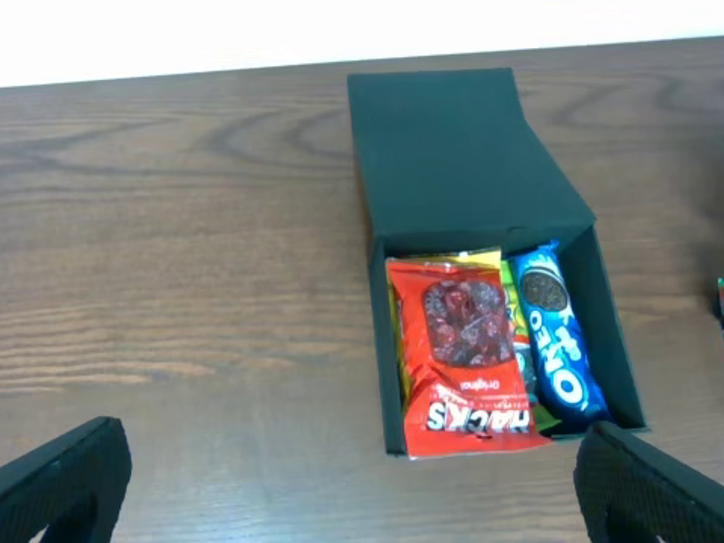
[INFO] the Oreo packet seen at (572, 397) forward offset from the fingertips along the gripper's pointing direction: 26.1cm.
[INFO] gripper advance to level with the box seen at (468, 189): 37.9cm.
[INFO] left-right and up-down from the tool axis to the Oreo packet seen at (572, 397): Right 19.3cm, down 21.2cm.
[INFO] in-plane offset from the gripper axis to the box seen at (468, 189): Right 11.2cm, down 6.2cm.
